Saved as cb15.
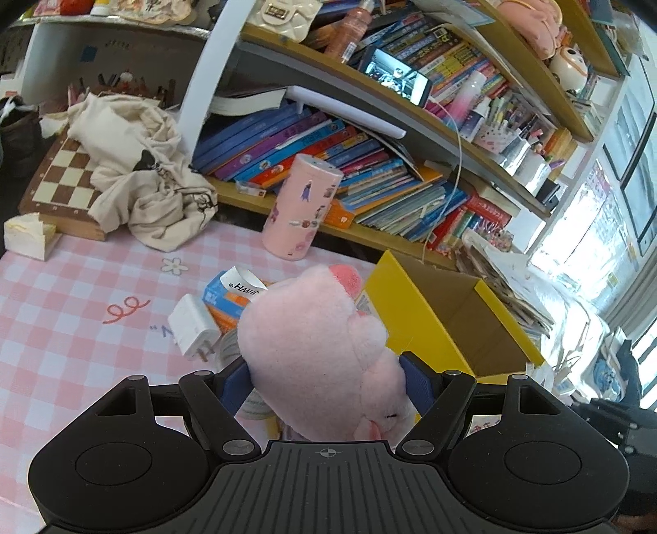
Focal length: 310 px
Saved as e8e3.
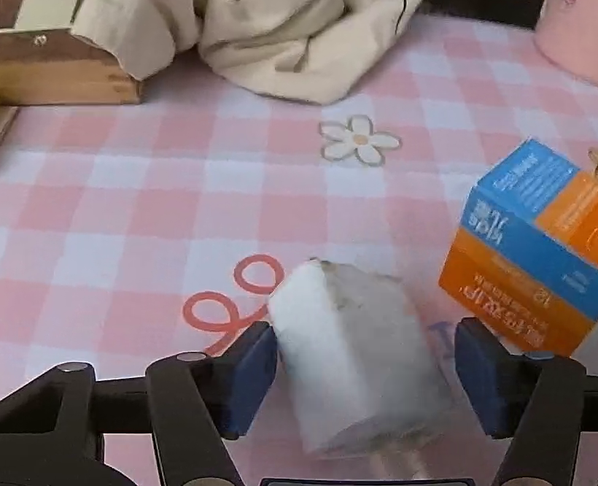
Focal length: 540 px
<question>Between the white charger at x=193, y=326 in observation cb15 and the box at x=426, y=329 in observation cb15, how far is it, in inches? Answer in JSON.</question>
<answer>{"value_in": 10}</answer>
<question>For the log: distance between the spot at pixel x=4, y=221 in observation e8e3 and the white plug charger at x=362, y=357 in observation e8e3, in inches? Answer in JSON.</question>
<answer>{"value_in": 7}</answer>
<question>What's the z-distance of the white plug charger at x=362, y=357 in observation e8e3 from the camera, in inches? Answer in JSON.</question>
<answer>{"value_in": 5}</answer>
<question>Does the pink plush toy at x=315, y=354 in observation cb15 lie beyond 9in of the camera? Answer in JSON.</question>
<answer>{"value": false}</answer>
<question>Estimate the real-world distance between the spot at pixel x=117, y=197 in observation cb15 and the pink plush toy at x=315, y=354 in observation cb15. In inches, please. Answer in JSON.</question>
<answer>{"value_in": 13}</answer>
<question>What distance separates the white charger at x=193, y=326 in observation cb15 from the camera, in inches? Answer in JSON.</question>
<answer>{"value_in": 11}</answer>
